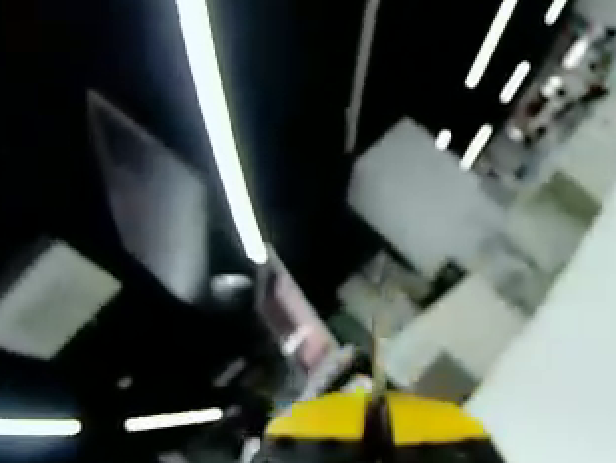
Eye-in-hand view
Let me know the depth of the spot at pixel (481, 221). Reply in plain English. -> By my estimate, the spot at pixel (481, 221) is 401cm from the camera.
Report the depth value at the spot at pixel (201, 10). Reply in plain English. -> The estimated depth of the spot at pixel (201, 10) from the camera is 188cm.
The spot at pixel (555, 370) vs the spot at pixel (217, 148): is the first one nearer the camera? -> Yes
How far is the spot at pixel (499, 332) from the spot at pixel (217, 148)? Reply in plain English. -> The real-world distance between the spot at pixel (499, 332) and the spot at pixel (217, 148) is approximately 220cm.
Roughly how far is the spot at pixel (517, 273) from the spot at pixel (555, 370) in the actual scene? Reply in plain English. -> The spot at pixel (517, 273) and the spot at pixel (555, 370) sit about 341cm from each other.
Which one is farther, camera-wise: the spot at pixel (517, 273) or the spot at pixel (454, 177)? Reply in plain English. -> Between the spot at pixel (517, 273) and the spot at pixel (454, 177), the object deeper in the scene is the spot at pixel (454, 177).
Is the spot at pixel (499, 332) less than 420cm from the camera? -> Yes
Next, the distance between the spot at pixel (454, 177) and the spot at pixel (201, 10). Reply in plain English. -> Straight-line distance, the spot at pixel (454, 177) to the spot at pixel (201, 10): 320cm.
